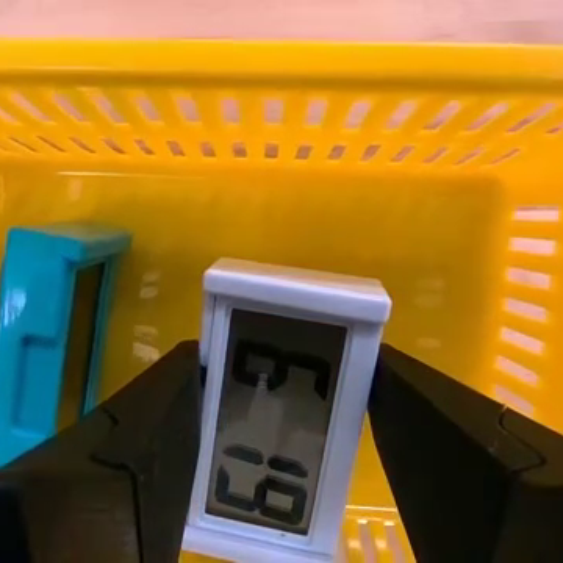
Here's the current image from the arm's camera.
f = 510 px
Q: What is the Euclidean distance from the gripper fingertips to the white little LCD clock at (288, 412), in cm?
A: That's about 1.3 centimetres.
